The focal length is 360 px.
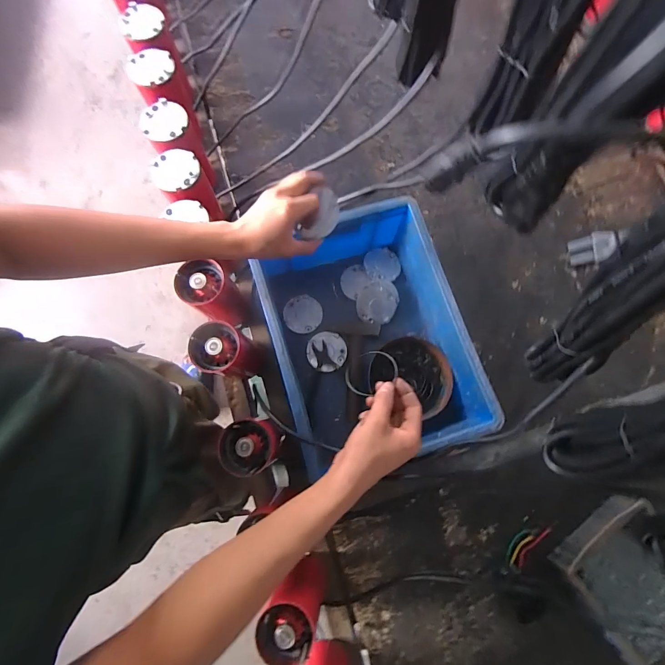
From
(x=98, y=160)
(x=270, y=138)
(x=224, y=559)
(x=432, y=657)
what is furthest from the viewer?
(x=98, y=160)

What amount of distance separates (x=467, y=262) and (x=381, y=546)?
565 millimetres

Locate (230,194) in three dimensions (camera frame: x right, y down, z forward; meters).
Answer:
(-0.217, -0.294, 0.773)

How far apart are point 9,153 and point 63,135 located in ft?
0.898

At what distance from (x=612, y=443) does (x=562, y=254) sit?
613 mm

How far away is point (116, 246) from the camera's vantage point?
0.431 m

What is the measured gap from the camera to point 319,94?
845 mm

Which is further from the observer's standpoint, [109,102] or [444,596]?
[109,102]

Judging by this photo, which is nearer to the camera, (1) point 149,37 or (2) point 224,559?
(2) point 224,559

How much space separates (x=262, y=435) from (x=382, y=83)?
830mm

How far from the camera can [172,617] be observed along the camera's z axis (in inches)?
13.45

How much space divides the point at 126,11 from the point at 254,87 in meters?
0.265

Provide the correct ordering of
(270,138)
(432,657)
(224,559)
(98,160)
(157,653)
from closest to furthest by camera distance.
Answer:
(157,653) → (224,559) → (432,657) → (270,138) → (98,160)

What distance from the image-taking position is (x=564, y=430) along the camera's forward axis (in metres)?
0.341

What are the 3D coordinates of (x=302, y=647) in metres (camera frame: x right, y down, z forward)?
(-0.039, 0.408, 0.471)

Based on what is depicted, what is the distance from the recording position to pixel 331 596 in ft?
1.966

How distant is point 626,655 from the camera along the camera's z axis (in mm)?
596

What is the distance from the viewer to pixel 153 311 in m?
1.547

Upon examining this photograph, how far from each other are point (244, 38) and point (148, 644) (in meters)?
1.137

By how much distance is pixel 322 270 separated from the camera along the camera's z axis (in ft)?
2.454

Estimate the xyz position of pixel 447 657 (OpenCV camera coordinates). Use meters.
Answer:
(0.190, 0.537, 0.602)

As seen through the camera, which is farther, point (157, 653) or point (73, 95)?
point (73, 95)

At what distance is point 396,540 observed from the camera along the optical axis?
636mm
